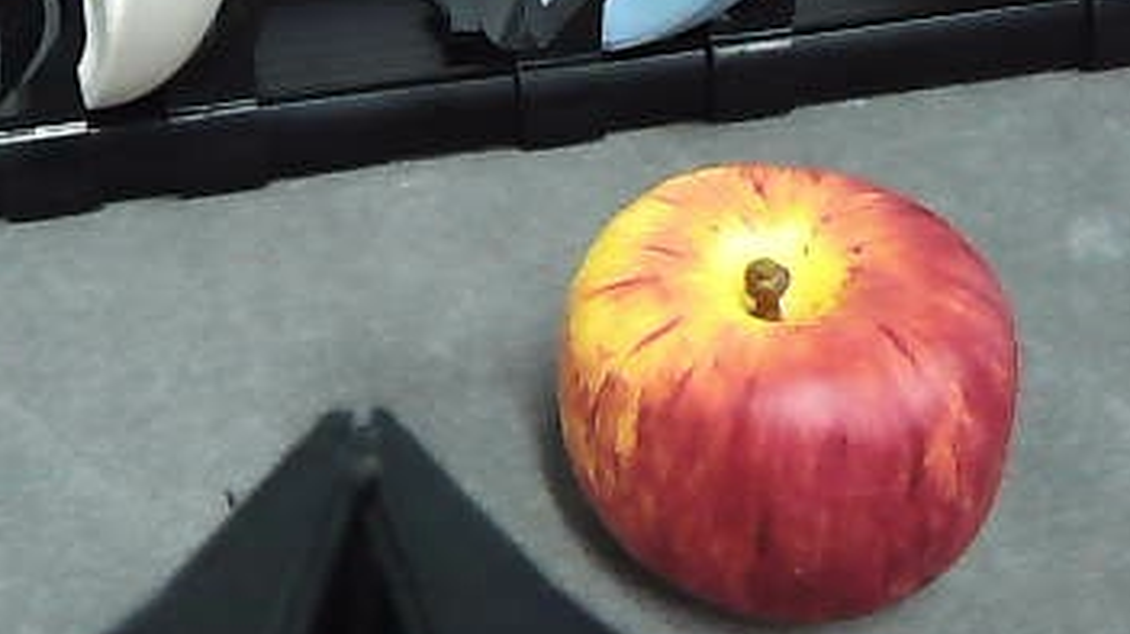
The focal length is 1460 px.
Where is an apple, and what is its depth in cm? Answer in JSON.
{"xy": [783, 387], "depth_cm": 21.9}
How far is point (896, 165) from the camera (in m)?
0.368
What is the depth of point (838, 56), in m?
0.388
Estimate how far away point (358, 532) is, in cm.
10.8
